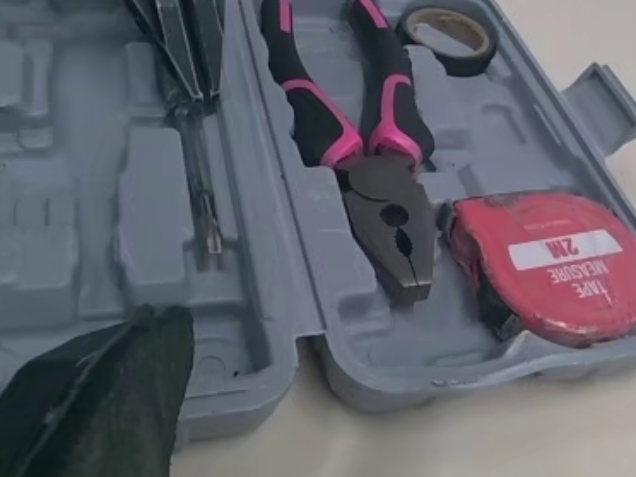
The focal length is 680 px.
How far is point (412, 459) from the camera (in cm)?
17.6
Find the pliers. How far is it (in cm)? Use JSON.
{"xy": [390, 214], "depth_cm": 21.5}
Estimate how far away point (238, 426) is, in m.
0.16
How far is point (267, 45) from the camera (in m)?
0.26
